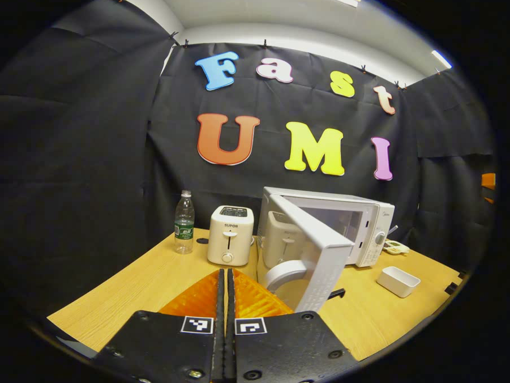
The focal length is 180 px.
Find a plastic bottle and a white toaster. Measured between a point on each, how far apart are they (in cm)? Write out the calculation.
Plastic bottle: pixel (185, 208), depth: about 49.5 cm
White toaster: pixel (231, 220), depth: about 44.5 cm
Gap in the image plane: about 13.0 cm
Depth gap = 49.5 - 44.5 = 5.0 cm
Straight-line distance = sqrt(gap in the image plane^2 + depth gap^2) = sqrt(13.0^2 + 5.0^2) = 13.9 cm
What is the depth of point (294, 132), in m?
0.832
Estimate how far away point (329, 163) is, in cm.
81.6
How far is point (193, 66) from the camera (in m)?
0.792
